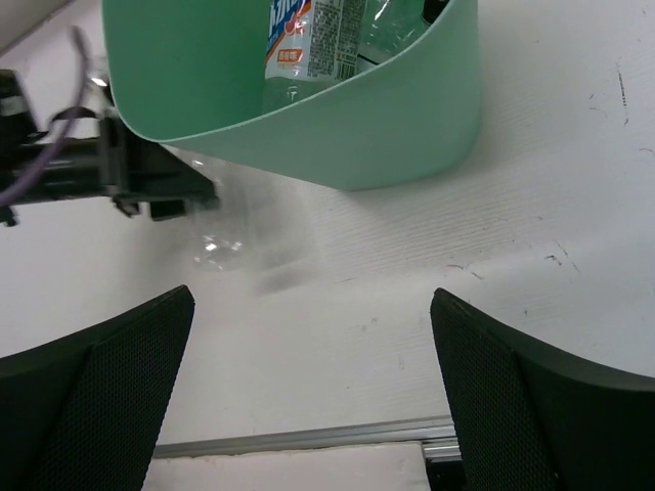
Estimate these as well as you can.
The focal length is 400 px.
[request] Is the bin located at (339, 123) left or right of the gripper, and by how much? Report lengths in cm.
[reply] right by 1.2 centimeters
